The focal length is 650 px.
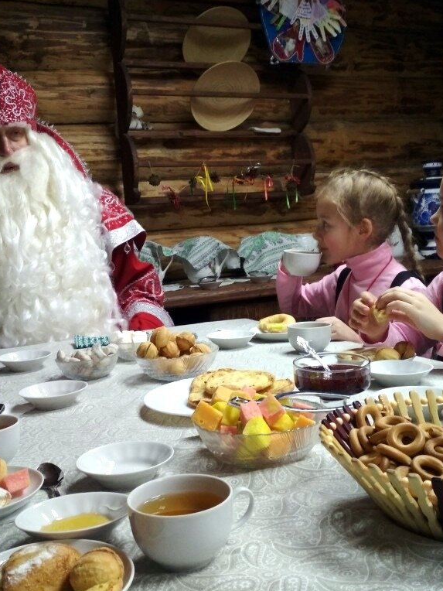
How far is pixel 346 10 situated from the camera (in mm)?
4116

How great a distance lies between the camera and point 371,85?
429 centimetres

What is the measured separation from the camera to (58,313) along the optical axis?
246cm

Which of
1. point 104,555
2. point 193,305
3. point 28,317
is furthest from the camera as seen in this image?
point 193,305

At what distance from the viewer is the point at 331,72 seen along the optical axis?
13.5 ft

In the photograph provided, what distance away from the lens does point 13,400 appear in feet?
4.76

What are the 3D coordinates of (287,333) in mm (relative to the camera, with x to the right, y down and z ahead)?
(188, 110, 1848)

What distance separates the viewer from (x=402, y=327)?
1.95 metres

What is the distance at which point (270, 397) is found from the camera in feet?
3.22

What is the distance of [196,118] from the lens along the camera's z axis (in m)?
3.66

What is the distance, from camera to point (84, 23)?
135 inches

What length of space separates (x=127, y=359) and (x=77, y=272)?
2.89 ft

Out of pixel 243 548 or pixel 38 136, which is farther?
pixel 38 136

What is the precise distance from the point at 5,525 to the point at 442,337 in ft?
3.45

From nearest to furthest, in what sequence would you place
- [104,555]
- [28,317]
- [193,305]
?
[104,555] → [28,317] → [193,305]

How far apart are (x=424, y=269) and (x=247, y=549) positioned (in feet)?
10.5

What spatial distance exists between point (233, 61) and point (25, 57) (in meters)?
1.12

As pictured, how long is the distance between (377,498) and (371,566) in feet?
0.29

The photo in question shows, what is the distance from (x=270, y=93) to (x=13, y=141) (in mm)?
1663

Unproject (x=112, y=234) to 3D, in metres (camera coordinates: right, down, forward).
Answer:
(-0.47, -0.26, 2.76)

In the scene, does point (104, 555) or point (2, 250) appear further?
point (2, 250)

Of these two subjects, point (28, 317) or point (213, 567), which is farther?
point (28, 317)

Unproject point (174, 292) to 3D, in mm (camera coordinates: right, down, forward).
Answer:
(-245, -14, 3354)
